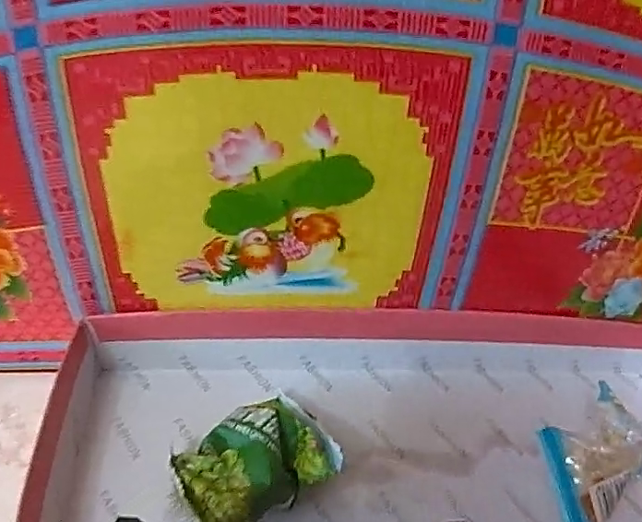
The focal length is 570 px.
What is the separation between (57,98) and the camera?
0.17 m

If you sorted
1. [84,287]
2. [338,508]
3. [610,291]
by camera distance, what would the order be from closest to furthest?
[338,508] → [84,287] → [610,291]

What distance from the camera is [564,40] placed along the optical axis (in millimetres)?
164

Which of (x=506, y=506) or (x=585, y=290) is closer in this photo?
(x=506, y=506)

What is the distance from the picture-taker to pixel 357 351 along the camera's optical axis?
0.24m

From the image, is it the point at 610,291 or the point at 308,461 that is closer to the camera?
the point at 308,461

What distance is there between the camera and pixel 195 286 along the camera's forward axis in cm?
22.1

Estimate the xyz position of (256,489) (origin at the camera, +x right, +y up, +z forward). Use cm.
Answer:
(-2.0, -7.2, 16.7)

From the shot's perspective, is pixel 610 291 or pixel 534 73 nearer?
pixel 534 73

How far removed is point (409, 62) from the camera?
0.17m

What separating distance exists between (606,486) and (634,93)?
147 millimetres

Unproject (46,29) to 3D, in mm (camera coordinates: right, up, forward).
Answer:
(-81, 76, 150)

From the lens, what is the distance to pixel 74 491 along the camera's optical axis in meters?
0.19

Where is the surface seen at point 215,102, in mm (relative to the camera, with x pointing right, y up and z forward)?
(-33, 51, 174)

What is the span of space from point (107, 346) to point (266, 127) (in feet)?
0.38

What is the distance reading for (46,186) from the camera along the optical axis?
185 mm

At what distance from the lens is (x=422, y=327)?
23.9cm

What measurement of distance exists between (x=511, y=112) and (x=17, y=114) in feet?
0.54

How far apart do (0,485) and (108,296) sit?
0.09m

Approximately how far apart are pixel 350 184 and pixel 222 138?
1.85 inches

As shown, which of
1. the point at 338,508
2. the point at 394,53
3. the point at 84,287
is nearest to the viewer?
the point at 394,53

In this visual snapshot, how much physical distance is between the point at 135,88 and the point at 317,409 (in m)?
0.14

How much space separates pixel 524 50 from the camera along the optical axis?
0.546 feet
